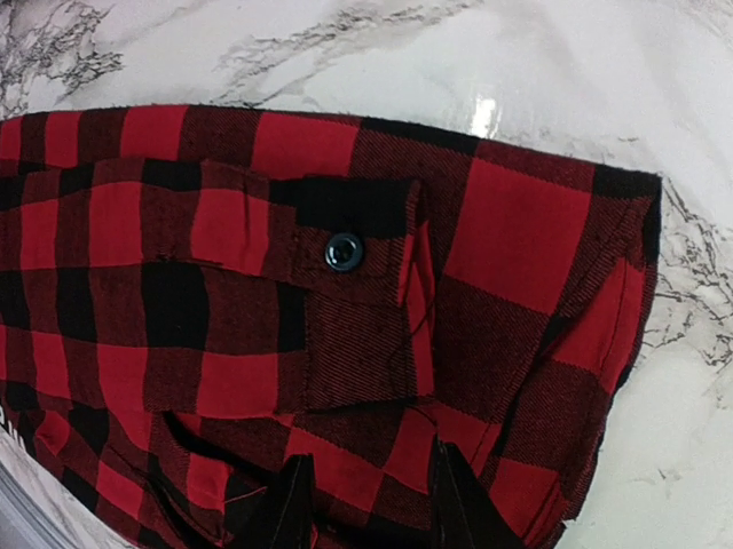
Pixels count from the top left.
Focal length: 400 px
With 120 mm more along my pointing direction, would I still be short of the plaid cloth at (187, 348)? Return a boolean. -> False
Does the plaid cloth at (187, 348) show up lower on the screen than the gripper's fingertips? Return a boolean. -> False
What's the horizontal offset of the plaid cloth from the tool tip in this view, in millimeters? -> 71 to the left
